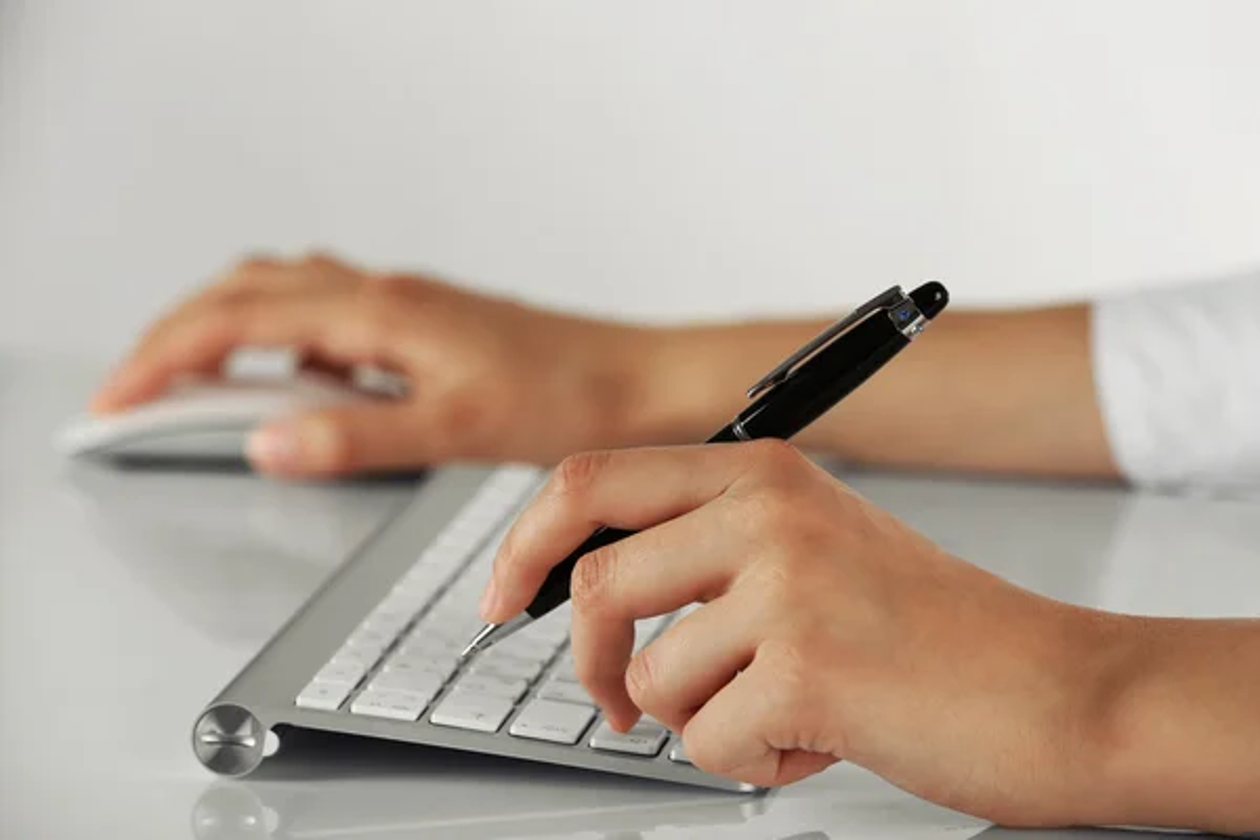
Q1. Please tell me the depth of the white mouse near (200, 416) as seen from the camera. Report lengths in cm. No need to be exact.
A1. 89 cm

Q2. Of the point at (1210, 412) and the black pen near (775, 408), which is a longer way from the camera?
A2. the point at (1210, 412)

